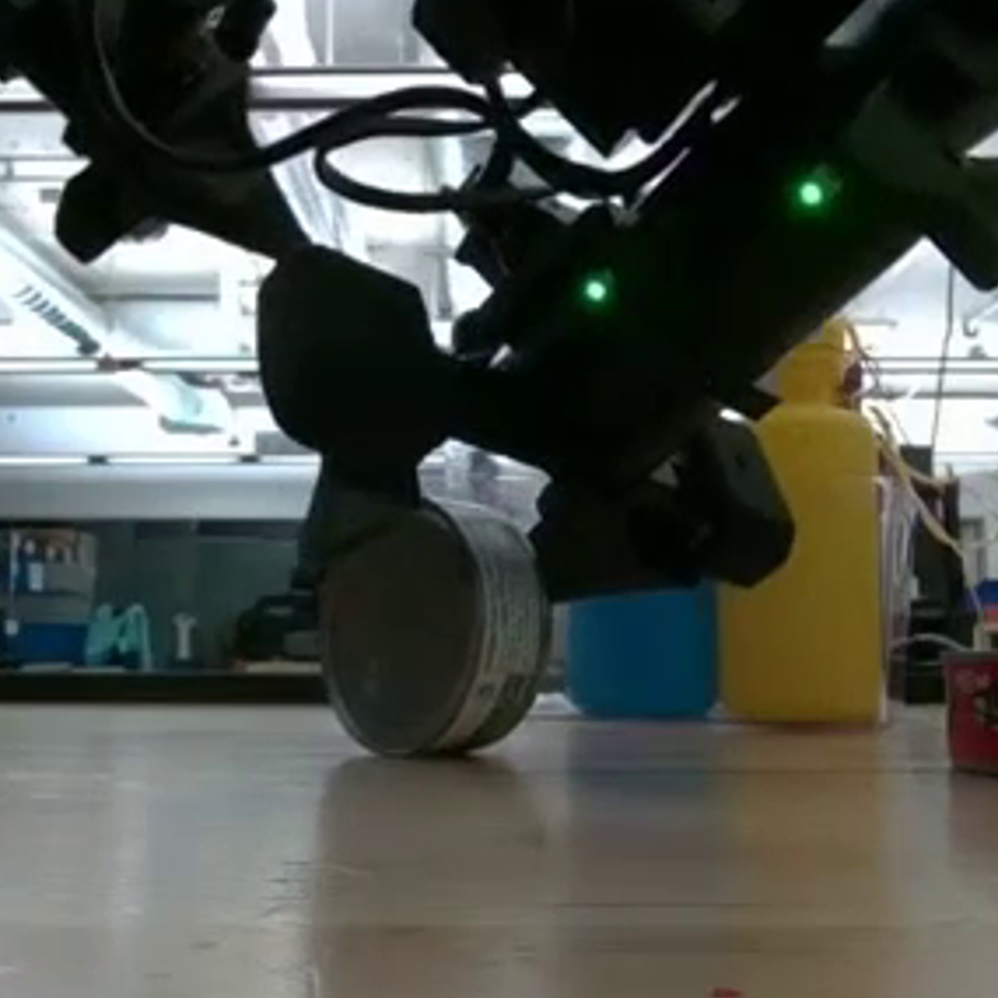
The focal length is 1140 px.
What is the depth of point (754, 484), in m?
0.37
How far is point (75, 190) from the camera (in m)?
0.51
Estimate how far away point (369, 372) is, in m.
0.28
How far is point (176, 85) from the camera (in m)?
0.45
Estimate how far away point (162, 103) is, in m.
0.45
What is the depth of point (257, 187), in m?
0.48
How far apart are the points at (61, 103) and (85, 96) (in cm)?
1.9
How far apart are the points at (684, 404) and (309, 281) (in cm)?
10.3
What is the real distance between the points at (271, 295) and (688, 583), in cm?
16.4
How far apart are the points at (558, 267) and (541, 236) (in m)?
0.02
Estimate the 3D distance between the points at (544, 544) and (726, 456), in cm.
7.1
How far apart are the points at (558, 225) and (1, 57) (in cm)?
27.6
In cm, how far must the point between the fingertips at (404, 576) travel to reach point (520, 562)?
4.2
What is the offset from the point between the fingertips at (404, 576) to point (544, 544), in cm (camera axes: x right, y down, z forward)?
4.9, -1.1, 0.4
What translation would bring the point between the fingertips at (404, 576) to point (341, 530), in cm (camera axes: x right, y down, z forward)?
-1.5, -1.6, -5.8
